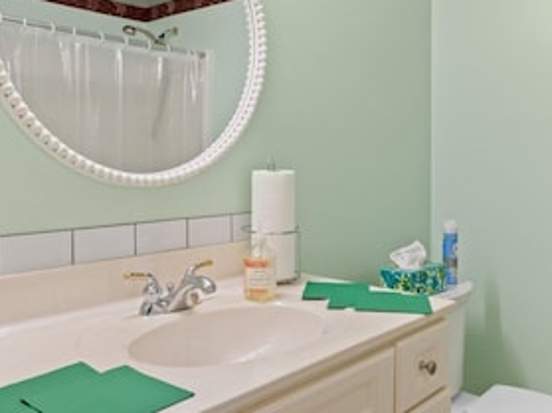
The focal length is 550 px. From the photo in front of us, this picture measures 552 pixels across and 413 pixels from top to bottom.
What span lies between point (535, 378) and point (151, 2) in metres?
1.77

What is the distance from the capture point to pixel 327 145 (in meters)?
1.66

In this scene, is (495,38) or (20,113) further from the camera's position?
(495,38)

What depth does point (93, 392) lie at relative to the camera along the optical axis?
0.75 m

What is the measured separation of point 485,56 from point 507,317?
0.96m

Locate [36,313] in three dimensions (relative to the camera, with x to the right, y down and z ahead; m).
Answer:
(-0.44, 0.19, 1.03)

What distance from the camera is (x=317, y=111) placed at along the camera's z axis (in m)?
1.61

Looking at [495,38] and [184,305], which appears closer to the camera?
[184,305]

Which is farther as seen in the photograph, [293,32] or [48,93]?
[293,32]

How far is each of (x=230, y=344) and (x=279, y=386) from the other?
0.37 m

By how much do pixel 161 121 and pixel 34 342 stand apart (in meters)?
0.55

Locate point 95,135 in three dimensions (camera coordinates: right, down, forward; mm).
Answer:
(-375, -152, 1131)

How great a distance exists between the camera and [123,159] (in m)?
1.18

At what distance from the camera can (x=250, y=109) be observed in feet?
4.56

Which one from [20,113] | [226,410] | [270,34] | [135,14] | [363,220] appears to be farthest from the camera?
[363,220]

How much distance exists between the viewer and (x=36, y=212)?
3.43 feet

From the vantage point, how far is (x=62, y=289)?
107 cm

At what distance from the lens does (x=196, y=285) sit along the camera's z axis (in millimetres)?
1142

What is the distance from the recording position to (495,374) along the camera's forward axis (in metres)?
2.04

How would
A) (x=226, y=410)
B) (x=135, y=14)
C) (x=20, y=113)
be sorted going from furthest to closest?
(x=135, y=14), (x=20, y=113), (x=226, y=410)

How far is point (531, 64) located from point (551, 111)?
0.18 m

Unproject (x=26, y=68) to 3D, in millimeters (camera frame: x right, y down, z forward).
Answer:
(-471, -265, 1019)

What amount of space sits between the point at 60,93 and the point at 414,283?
1.07 meters
